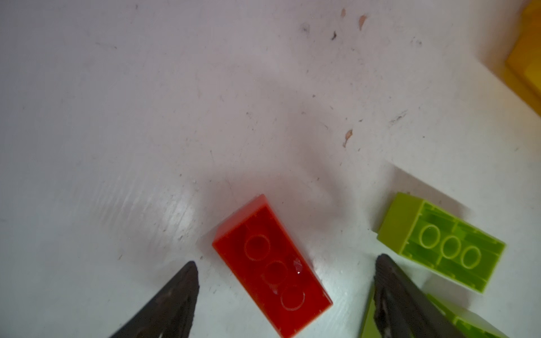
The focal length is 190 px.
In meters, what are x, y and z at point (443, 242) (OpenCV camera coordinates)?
(0.099, 0.041, 0.109)

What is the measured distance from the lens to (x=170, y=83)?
102 millimetres

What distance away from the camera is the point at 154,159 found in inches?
4.09

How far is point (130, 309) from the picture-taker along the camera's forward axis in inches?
4.31

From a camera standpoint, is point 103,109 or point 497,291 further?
point 497,291

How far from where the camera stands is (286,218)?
0.384ft

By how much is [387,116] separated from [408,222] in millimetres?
60

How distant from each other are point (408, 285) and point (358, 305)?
7.2 centimetres

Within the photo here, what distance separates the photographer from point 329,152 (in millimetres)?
116

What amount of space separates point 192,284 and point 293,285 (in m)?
0.050

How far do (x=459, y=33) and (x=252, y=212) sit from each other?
0.544 feet

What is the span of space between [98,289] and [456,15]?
0.264m

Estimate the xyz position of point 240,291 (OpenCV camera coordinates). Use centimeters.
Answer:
(-2.0, 7.3, 11.8)

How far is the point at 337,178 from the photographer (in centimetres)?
11.9

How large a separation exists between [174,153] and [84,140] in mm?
44

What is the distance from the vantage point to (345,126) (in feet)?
0.382

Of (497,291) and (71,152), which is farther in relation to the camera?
(497,291)

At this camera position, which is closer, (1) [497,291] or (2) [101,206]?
(2) [101,206]

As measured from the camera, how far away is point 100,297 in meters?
0.107

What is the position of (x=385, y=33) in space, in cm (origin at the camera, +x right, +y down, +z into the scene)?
(6.9, -7.5, 11.4)

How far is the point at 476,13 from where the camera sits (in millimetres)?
121
